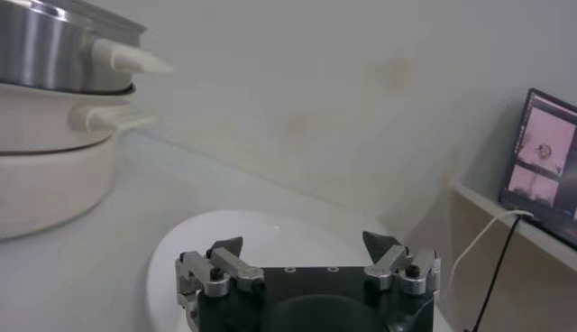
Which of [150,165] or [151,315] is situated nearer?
[151,315]

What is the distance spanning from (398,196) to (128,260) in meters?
0.60

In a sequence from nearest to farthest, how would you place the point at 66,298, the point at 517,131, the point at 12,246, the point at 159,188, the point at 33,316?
the point at 33,316, the point at 66,298, the point at 12,246, the point at 159,188, the point at 517,131

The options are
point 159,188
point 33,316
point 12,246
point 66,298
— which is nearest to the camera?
point 33,316

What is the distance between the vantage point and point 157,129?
656 millimetres

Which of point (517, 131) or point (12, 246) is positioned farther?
point (517, 131)

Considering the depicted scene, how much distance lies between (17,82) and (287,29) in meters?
0.50

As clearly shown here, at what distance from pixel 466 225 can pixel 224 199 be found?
21.95 inches

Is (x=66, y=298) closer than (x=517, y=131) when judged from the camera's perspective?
Yes

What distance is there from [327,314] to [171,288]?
0.20 metres

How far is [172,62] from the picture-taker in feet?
2.06

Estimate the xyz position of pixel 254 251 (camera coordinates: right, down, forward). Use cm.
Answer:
(-4.7, 10.5, 39.0)

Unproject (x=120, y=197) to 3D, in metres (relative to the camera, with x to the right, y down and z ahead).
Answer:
(-0.231, 0.035, 0.400)

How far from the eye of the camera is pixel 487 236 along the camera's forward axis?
0.57 metres

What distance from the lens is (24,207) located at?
0.26 meters

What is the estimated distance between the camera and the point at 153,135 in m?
0.66

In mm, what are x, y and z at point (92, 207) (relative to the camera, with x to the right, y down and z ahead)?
(-241, 43, 357)

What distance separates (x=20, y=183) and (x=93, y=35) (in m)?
0.14

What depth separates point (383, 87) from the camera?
25.71 inches

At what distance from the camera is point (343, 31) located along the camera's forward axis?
2.042 ft

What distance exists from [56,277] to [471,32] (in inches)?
31.45

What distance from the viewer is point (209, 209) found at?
18.03 inches

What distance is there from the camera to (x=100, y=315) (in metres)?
0.24
